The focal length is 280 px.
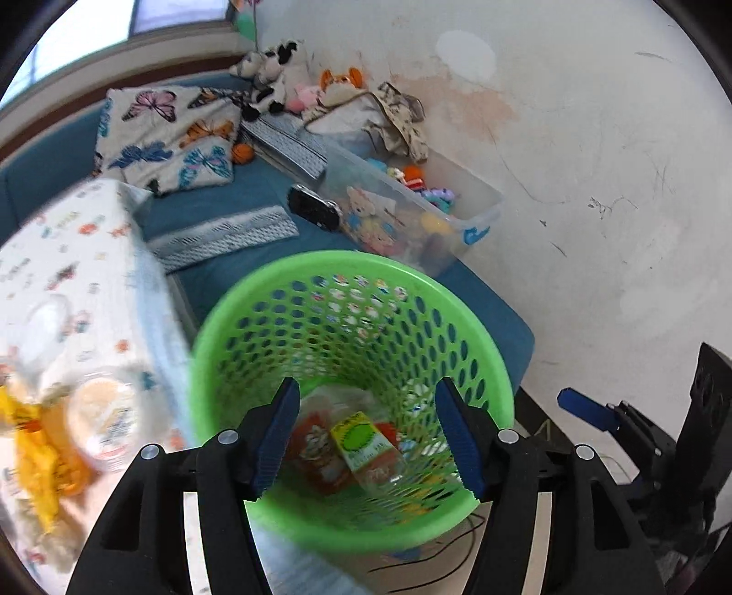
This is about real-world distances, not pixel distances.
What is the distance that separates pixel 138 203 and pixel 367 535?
1.813 ft

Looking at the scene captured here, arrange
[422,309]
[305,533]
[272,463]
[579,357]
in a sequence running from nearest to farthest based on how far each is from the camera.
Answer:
[272,463]
[305,533]
[422,309]
[579,357]

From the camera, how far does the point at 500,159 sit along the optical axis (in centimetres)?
60.5

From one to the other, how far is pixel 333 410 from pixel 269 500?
0.747ft

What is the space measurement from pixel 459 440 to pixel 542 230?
2.419 feet

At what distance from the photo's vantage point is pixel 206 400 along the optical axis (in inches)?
6.33

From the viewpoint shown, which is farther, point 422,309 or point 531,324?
point 531,324

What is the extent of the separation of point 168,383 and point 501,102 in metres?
0.842

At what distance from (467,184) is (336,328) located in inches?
23.97

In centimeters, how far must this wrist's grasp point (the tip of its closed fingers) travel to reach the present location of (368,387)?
29.8

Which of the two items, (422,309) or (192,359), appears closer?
(192,359)

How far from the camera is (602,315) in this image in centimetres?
57.4

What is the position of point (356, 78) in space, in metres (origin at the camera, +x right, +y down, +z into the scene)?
(-0.029, -0.804, 0.727)

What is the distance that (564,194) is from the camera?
0.527 m

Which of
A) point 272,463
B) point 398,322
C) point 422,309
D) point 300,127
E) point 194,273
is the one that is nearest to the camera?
point 272,463

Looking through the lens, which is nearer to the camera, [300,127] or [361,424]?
[361,424]

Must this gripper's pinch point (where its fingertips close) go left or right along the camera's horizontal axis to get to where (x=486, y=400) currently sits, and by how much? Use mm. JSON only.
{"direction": "right", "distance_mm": 116}

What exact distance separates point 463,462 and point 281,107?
114.1 cm

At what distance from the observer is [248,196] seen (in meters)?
0.788

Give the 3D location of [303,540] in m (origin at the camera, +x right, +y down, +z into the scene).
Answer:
(-0.037, 0.135, 0.123)

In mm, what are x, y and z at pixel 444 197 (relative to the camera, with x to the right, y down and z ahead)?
(216, -307, 699)

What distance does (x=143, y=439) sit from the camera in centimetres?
13.4

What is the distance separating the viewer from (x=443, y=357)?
305 millimetres

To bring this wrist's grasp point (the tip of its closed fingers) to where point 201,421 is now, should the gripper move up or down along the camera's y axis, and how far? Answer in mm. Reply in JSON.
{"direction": "down", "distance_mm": 36}

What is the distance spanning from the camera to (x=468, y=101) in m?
0.569

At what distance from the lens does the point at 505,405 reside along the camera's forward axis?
22.0cm

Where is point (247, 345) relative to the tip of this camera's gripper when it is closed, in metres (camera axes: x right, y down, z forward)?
(-0.112, -0.002, 0.121)
